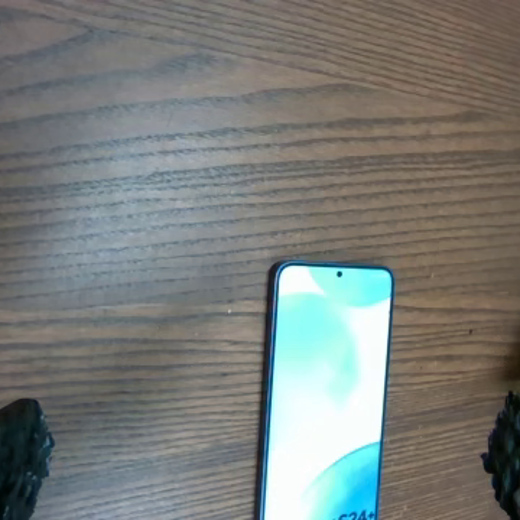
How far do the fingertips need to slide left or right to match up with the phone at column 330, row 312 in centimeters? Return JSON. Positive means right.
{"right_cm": 3}
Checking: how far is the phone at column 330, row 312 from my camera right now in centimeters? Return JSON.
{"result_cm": 25}
